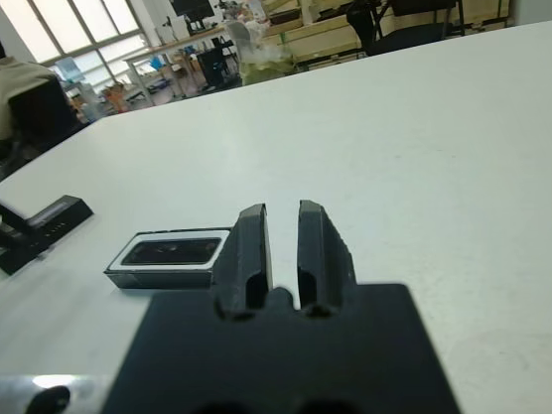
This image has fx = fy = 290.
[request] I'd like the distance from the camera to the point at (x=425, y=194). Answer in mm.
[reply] 236mm
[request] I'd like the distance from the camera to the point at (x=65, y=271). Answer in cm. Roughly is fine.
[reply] 31cm
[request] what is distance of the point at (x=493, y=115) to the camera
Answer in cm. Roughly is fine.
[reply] 30cm
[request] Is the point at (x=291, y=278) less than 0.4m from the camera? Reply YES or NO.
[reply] YES
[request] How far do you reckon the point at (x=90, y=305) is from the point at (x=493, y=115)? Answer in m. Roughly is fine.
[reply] 0.43m
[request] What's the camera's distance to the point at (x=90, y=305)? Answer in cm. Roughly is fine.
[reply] 25cm
